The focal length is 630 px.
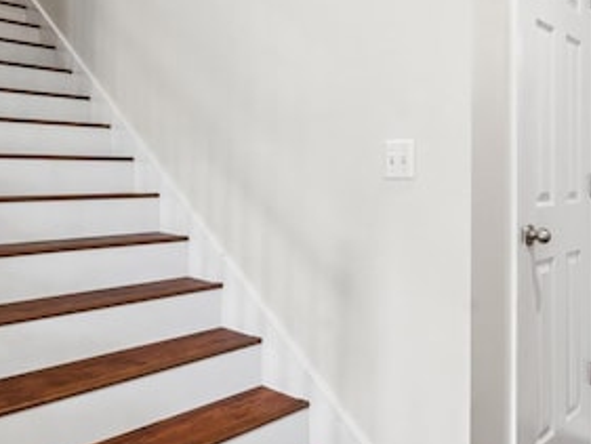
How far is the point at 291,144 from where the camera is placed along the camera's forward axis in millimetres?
2170

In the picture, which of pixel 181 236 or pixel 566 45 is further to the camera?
pixel 181 236

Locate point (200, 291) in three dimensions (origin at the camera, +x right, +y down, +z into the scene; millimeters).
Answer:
(-328, 244, 2420)

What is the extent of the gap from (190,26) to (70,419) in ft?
5.09

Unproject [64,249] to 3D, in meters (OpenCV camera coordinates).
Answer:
(-0.78, 0.08, 2.36)

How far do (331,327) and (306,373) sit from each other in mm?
196

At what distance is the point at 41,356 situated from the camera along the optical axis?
2074 mm

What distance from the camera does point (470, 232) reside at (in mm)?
1648

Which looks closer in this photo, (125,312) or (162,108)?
(125,312)

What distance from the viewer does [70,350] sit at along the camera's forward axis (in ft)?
6.97

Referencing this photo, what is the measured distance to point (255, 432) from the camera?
1.98m

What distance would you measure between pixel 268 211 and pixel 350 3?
2.59 feet

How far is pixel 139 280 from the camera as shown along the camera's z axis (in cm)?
255

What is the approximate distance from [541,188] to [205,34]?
1454 millimetres

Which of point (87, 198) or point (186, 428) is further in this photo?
point (87, 198)

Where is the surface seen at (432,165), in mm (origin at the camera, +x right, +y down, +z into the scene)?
(386, -160, 1722)

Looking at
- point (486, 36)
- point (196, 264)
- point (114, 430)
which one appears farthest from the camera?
point (196, 264)

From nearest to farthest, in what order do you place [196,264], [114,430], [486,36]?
[486,36] < [114,430] < [196,264]

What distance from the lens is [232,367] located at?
2219 millimetres

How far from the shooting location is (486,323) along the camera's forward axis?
173 cm

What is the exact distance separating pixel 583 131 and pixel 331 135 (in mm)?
993

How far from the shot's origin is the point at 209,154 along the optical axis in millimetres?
2582

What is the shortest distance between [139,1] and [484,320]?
219 cm
